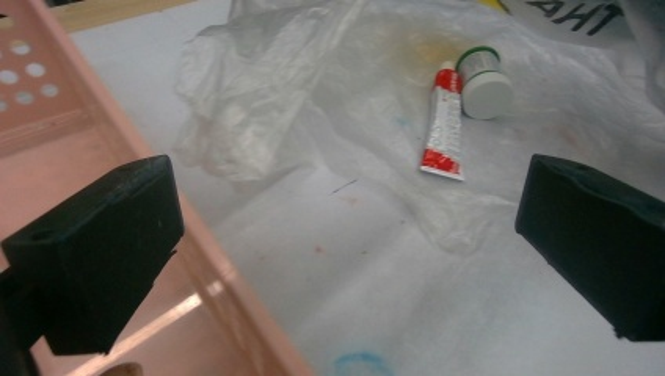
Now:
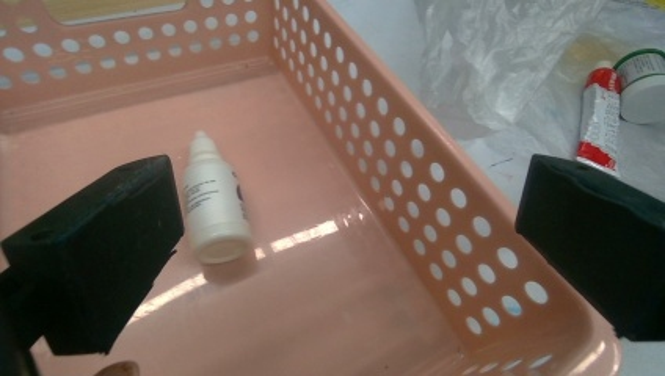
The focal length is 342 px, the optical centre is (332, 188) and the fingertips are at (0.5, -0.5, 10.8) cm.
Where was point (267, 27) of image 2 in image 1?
[65, 78]
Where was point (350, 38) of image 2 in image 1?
[97, 96]
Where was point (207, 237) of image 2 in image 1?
out of view
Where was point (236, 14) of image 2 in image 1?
[13, 70]
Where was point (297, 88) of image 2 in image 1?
[107, 143]
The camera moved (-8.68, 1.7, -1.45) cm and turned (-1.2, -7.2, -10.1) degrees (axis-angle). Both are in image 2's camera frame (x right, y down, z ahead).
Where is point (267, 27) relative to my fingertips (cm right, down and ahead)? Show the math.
Match in image 1: (65, 78)
Lens distortion: small
Without the rotation = (65, 78) rotated by (1.2, 7.2, 10.1) degrees = (148, 41)
Disparity in x = 148 - 267 = -119 px
Pixels from centre = 148 - 332 = -184 px
Depth = (focal length * move right - pixels from centre * move ahead) / disparity = (342 * (-8.68) - (-184) * (-1.45)) / (-119) = (-2968.56 - 266.8) / (-119) = -3235.36 / (-119) = 27.2 cm
Right of the camera: about -5.3 cm
Down from the camera: about -12.9 cm
From the fingertips = (right, down, depth) - fingertips = (-5.3, -12.9, 27.2) - (0.5, -0.5, 10.8) = (-5.8, -12.4, 16.4) cm
Is that point where the fingertips would close? no
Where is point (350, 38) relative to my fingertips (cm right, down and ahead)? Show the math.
Match in image 1: (97, 96)
Lens distortion: small
Without the rotation = (97, 96) rotated by (1.2, 7.2, 10.1) degrees = (173, 61)
Disparity in x = 173 - 350 = -177 px
Pixels from centre = 173 - 332 = -159 px
Depth = (focal length * move right - pixels from centre * move ahead) / disparity = (342 * (-8.68) - (-159) * (-1.45)) / (-177) = (-2968.56 - 230.55) / (-177) = -3199.11 / (-177) = 18.1 cm
Right of the camera = (x - centre x) * depth / focal length = (350 - 332) * 18.1 / 342 = 1.0 cm
Down from the camera = (y - centre y) * depth / focal length = (38 - 188) * 18.1 / 342 = -7.9 cm
From the fingertips = (right, down, depth) - fingertips = (1.0, -7.9, 18.1) - (0.5, -0.5, 10.8) = (0.5, -7.4, 7.3) cm
Is that point where the fingertips would close? no
